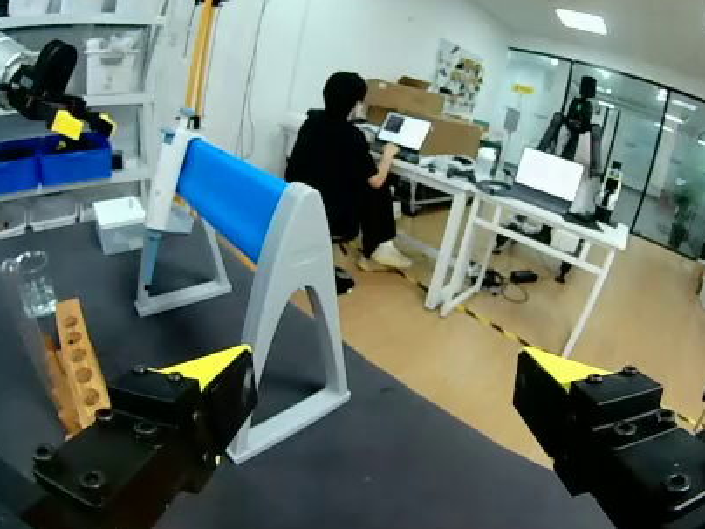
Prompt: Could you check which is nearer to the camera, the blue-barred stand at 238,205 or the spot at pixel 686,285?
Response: the blue-barred stand at 238,205

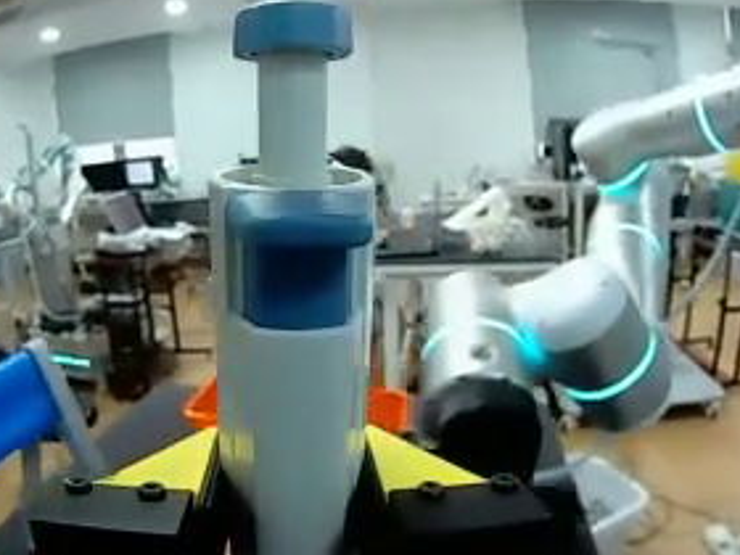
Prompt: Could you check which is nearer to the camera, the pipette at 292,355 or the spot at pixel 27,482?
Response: the pipette at 292,355

